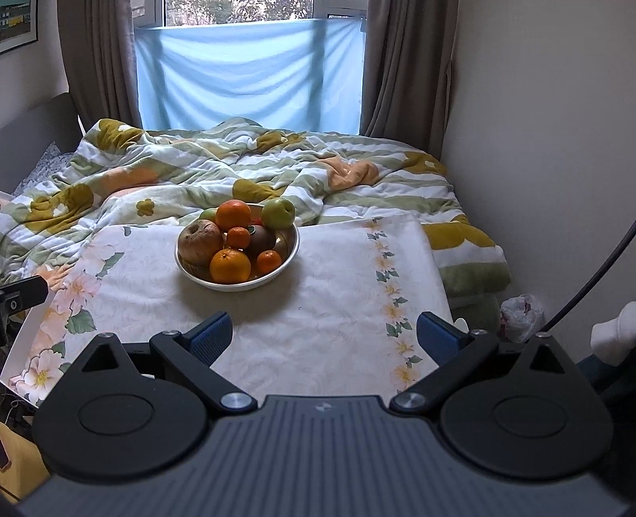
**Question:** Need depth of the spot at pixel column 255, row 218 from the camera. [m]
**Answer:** The spot at pixel column 255, row 218 sits about 0.519 meters away.

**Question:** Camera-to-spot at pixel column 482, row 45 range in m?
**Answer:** Close to 0.866 meters.

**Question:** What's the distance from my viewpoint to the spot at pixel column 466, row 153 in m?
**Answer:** Roughly 1.136 meters.

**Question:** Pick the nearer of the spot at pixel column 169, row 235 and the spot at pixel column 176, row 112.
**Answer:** The nearer one is the spot at pixel column 169, row 235.

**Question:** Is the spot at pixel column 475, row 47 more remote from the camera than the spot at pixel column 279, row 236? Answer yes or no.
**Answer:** Yes

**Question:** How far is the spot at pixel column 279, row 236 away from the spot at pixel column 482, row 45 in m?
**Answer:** My estimate is 1.143 meters.

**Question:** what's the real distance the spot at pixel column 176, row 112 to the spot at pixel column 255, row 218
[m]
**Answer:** approx 1.400 meters

